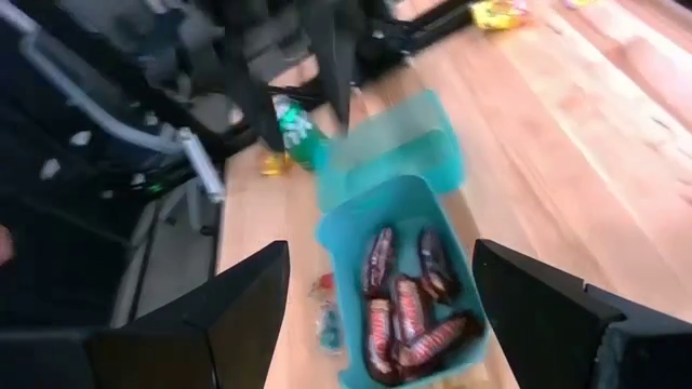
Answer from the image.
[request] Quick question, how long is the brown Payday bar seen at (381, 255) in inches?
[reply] Around 3.3 inches.
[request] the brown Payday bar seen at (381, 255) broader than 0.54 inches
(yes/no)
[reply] Yes.
